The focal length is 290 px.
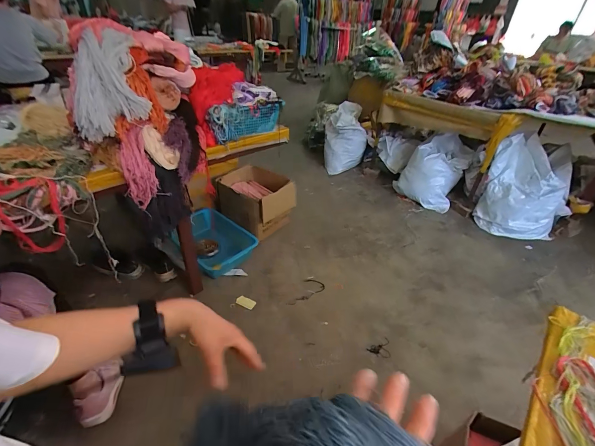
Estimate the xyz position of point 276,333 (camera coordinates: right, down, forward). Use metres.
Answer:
(-0.092, 0.478, 1.249)

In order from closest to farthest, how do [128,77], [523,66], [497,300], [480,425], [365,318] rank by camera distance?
1. [480,425]
2. [128,77]
3. [365,318]
4. [497,300]
5. [523,66]

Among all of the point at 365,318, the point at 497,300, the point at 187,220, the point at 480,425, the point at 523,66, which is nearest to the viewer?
the point at 480,425

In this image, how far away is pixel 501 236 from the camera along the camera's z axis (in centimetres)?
181.4

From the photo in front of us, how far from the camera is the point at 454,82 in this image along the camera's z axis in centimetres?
185.5

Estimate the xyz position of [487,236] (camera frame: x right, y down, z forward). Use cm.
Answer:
(115.7, 8.4, 176.7)

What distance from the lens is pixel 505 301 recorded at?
1.391 metres

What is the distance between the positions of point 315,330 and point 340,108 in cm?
174.0

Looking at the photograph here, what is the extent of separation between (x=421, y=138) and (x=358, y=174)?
2.072ft

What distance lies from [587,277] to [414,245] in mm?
905

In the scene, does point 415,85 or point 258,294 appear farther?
point 415,85

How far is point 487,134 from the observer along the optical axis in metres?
1.848

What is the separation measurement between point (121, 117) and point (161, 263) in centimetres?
75.7

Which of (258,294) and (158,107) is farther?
(258,294)

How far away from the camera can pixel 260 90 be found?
1.107 metres

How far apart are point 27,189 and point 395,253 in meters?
1.529

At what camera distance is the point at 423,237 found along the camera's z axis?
1.738 metres

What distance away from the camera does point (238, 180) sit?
5.421 ft

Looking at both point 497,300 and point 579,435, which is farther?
point 497,300

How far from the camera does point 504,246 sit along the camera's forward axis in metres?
1.694

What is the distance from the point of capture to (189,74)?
3.154 feet

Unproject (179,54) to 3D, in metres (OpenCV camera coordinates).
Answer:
(-0.385, -0.549, 0.946)

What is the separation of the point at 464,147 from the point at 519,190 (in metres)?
0.464
